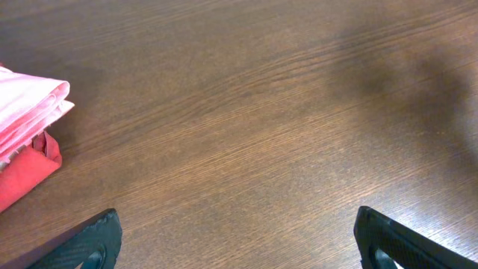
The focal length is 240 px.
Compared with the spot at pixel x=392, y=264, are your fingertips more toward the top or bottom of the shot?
top
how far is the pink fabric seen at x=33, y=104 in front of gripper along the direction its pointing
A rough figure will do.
163 millimeters
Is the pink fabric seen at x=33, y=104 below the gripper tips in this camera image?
no
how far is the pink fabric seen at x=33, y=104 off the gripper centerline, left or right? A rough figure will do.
210 millimeters to the left
